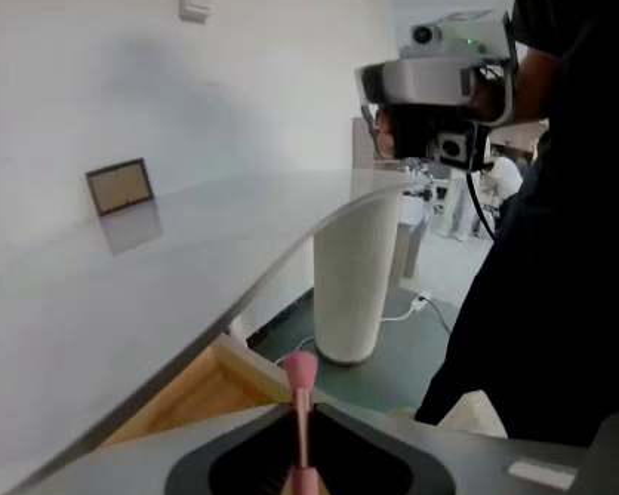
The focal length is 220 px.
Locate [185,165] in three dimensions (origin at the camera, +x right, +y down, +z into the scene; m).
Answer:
(-0.367, -0.261, 0.627)

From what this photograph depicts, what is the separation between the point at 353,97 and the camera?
131.4cm

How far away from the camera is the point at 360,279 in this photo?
0.757 metres

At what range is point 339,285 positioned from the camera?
2.549 ft

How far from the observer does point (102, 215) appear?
0.443 meters

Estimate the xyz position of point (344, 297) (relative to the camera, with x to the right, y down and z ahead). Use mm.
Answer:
(127, 178, 790)

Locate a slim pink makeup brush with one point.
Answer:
(304,491)

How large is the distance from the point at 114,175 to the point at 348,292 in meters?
0.792

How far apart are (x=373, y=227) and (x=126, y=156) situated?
2.378 feet

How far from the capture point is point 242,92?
2.415 feet

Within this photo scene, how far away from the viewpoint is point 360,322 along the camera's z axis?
83.4cm

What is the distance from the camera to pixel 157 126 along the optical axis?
54.1cm

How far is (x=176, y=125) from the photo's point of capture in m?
0.585
